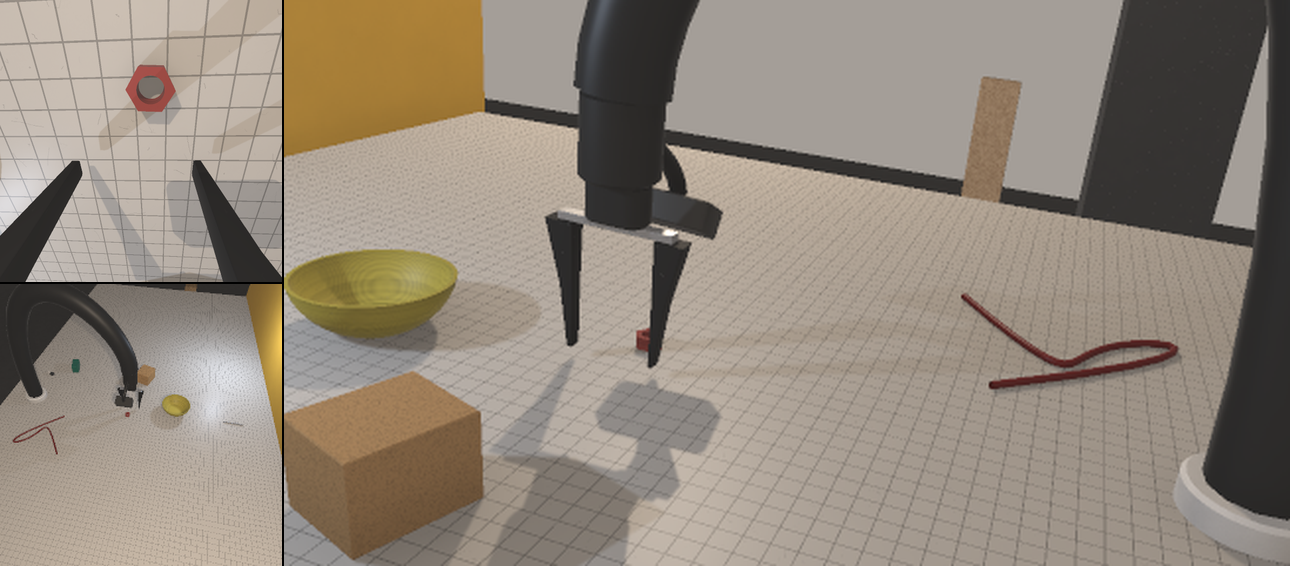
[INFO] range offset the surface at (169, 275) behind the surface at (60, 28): 8.1 centimetres
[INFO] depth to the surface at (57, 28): 8.1 centimetres
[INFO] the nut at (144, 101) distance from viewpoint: 8.4 centimetres
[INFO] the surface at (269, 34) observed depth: 7.4 centimetres
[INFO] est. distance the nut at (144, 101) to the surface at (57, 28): 4.9 centimetres
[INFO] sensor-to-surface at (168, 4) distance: 7.3 centimetres
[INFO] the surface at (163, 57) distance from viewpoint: 8.2 centimetres
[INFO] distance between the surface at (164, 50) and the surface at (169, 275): 18.1 centimetres
